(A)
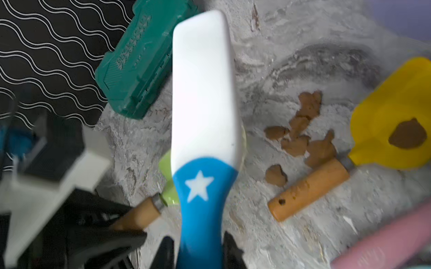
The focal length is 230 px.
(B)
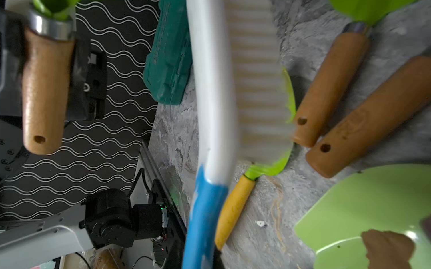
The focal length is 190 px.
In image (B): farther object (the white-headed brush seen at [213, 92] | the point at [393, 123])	The point at [393, 123].
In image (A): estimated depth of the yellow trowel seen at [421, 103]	216 mm.
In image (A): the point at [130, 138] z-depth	458 mm.
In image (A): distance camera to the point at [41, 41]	456 mm.
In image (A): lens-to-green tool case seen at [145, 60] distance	407 mm.
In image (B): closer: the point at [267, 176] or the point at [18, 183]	The point at [267, 176].
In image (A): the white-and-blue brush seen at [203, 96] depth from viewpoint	111 mm.
